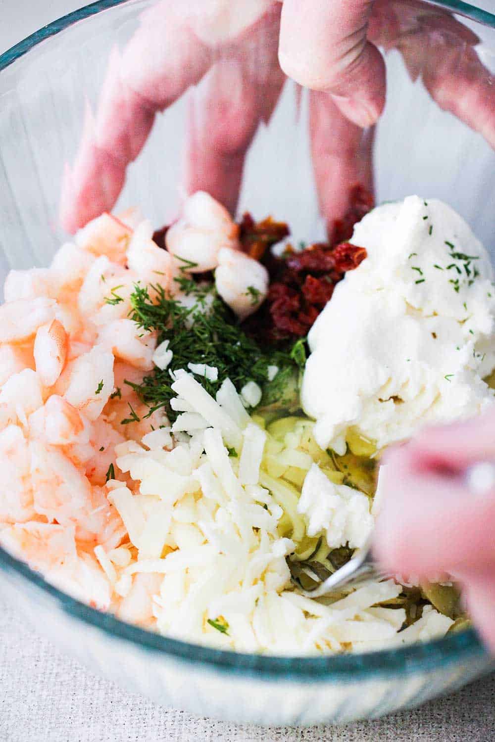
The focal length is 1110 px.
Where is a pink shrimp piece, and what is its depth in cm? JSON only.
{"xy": [90, 382], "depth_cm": 37.9}
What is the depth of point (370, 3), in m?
0.42
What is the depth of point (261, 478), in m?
0.39
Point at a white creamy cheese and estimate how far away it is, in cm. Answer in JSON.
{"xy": [334, 510], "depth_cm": 38.0}
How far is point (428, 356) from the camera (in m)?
0.41
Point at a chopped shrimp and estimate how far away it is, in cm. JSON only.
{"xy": [201, 234], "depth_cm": 45.0}
